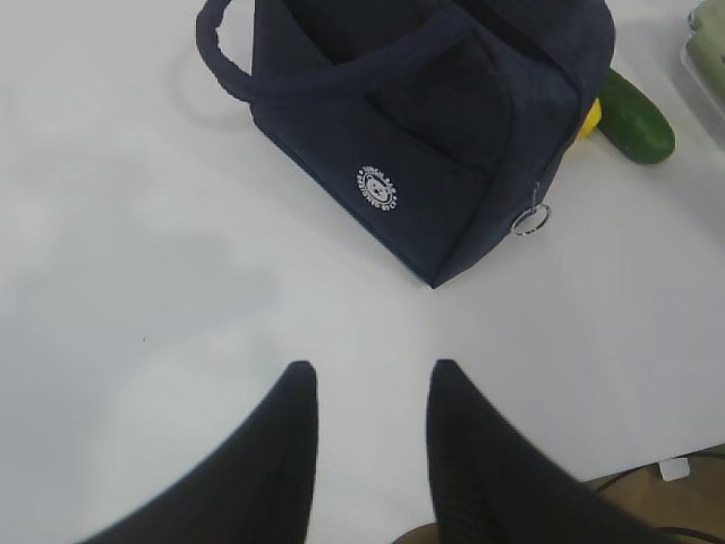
Quick one: fingertip distance to the bag seen at (441,136)?
20.7 cm
